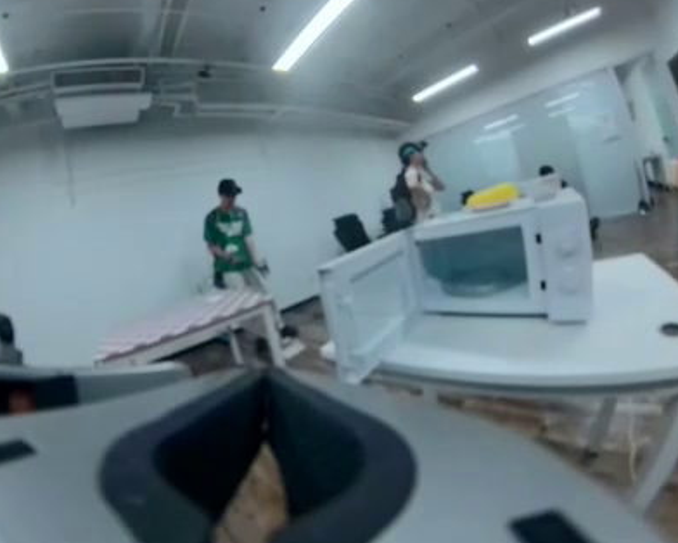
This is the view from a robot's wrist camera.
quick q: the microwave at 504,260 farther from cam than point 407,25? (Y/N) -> N
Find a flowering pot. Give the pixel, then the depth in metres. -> I can't answer that: there isn't a flowering pot in the photo.
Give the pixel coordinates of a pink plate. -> I don't see any pink plate in this image.
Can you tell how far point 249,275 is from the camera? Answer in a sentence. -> I'd estimate 2.5 metres.
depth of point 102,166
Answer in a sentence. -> That's 2.0 metres.
